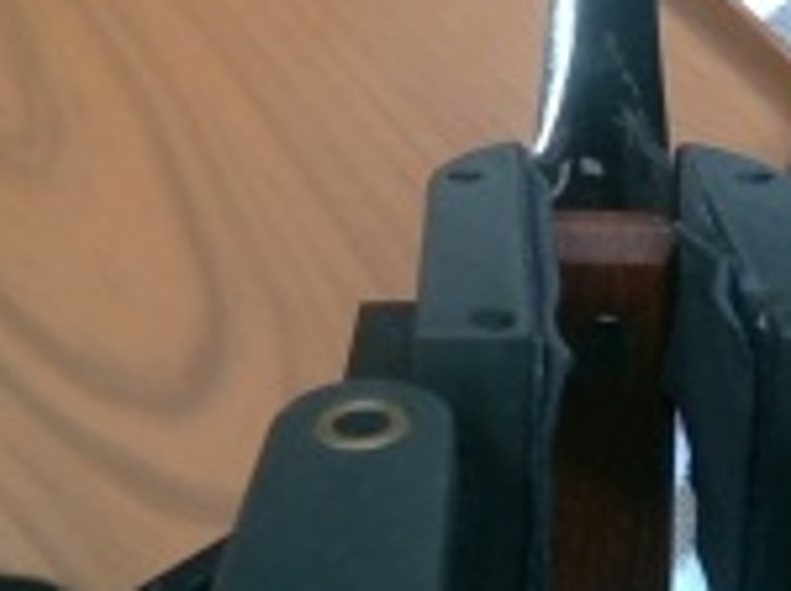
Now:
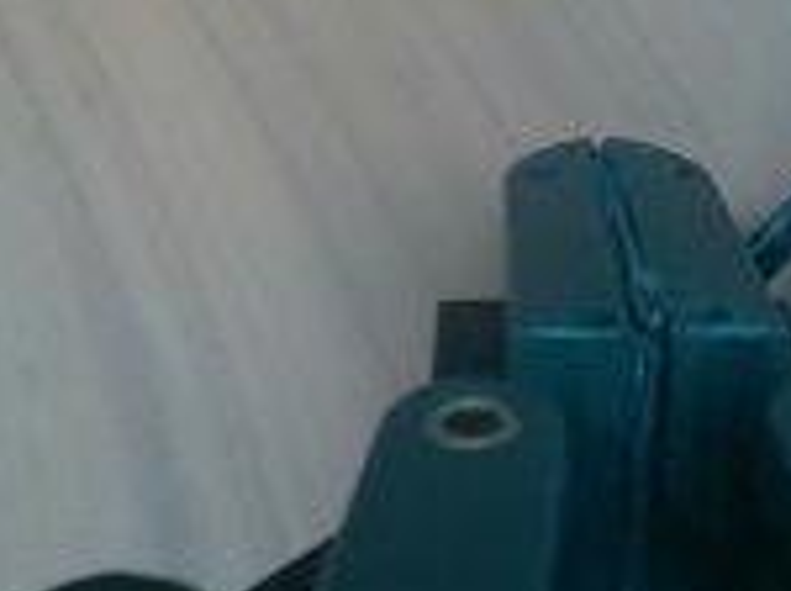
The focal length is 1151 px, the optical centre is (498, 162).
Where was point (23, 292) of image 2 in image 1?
[99, 93]
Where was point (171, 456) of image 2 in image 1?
[170, 144]
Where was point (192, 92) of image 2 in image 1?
[165, 13]
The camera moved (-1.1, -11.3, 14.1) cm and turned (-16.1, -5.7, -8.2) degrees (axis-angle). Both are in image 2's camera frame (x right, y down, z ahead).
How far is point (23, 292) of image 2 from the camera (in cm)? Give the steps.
Match in image 1: (99, 93)
Lens distortion: small
Without the rotation = (99, 93) rotated by (16.1, 5.7, 8.2) degrees = (240, -290)
Disparity in y = -290 − 292 = -582 px
Pixels from centre = -290 − 162 = -452 px
Depth = (focal length × move down − pixels from centre × move ahead) / disparity = (1151 × (-11.3) − (-452) × 14.1) / (-582) = (-13006.3 − (-6373.2)) / (-582) = -6633.1 / (-582) = 11.4 cm
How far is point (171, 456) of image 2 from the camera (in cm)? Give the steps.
Match in image 1: (170, 144)
Lens distortion: small
Without the rotation = (170, 144) rotated by (16.1, 5.7, 8.2) degrees = (308, -225)
Disparity in y = -225 − 456 = -681 px
Pixels from centre = -225 − 162 = -387 px
Depth = (focal length × move down − pixels from centre × move ahead) / disparity = (1151 × (-11.3) − (-387) × 14.1) / (-681) = (-13006.3 − (-5456.7)) / (-681) = -7549.6 / (-681) = 11.1 cm
